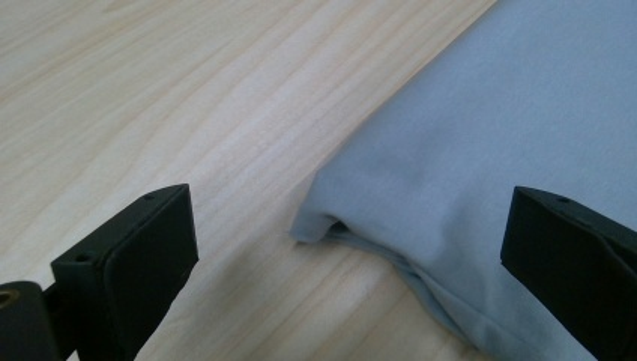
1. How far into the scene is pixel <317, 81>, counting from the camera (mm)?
approximately 145 mm
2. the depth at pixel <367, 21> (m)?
approximately 0.160 m
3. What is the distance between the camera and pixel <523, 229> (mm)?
approximately 81 mm
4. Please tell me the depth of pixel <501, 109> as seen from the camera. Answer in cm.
approximately 12.0 cm
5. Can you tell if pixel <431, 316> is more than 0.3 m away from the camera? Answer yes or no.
no
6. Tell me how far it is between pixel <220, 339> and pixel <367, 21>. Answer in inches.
approximately 6.0 in
